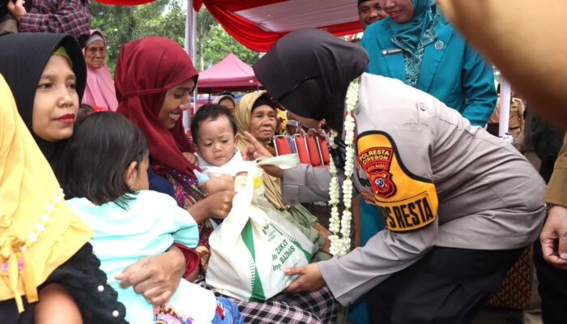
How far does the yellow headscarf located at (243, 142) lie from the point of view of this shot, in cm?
Depth: 290.9 cm.
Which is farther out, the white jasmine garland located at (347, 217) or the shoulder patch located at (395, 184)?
I'd go with the white jasmine garland.
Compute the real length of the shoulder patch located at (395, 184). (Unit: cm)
Maybe 27.3 cm.
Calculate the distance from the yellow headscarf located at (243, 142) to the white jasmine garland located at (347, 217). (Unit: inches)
The distance is about 41.6 in.
